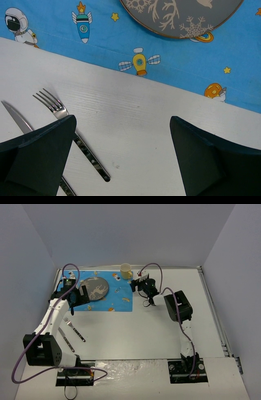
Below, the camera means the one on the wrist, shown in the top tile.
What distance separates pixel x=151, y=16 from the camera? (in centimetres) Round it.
24 centimetres

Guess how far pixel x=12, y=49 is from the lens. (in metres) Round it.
0.25 metres

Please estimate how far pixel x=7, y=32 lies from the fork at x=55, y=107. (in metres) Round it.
0.13 metres

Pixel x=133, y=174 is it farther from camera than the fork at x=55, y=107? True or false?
true

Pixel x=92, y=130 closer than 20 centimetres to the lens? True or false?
false

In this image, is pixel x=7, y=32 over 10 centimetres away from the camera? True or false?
true

